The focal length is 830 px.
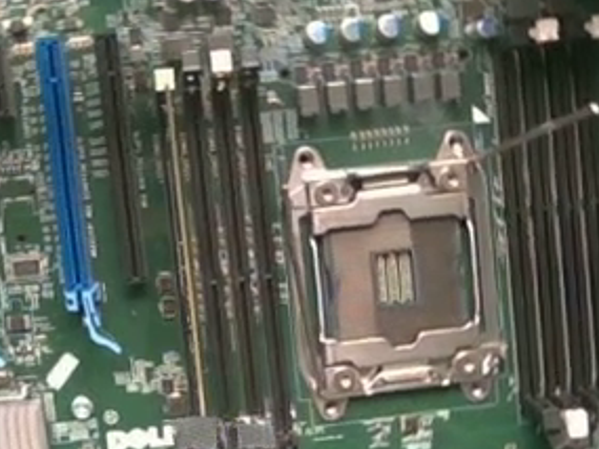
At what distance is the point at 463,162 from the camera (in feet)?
1.04

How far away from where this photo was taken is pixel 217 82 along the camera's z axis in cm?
29.4

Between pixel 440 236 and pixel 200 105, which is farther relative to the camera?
pixel 440 236

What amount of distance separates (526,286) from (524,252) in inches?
0.51

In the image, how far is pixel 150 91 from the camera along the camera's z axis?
0.979ft

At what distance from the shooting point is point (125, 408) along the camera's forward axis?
0.31 m

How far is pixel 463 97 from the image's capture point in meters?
0.32

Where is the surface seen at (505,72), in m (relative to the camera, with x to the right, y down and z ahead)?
(0.075, -0.057, 0.319)

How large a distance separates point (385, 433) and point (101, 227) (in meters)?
0.14

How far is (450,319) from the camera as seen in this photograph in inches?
12.85

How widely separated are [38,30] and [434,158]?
154 millimetres

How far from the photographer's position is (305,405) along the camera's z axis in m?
0.32

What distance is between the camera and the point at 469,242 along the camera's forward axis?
325 mm

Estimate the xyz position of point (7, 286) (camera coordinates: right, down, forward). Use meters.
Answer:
(-0.108, 0.023, 0.297)

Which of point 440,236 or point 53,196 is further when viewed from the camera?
point 440,236

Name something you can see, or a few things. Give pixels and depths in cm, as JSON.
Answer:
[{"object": "motherboard", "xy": [135, 240], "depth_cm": 29.7}]

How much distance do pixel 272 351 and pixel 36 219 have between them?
100 millimetres
